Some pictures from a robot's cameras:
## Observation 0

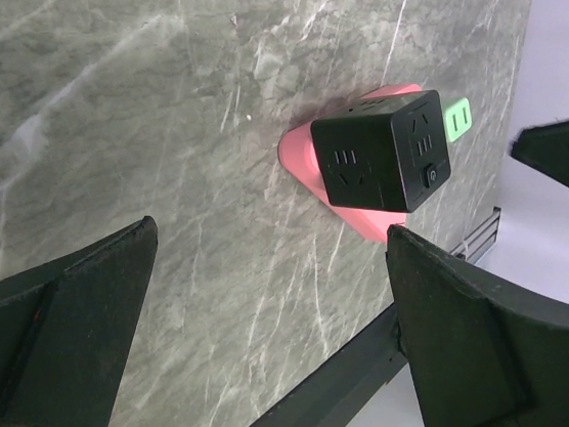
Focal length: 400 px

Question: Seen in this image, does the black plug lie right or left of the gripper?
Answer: right

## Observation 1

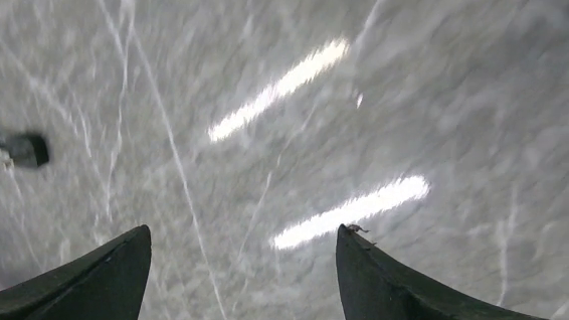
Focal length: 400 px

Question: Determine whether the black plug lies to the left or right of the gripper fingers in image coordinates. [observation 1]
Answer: left

